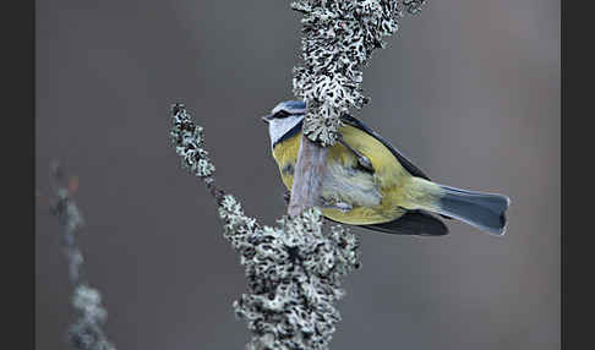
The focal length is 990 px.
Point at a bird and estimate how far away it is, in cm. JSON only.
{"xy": [380, 181], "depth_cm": 41.6}
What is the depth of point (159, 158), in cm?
54.1
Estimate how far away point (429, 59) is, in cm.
56.3
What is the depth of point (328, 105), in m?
0.370
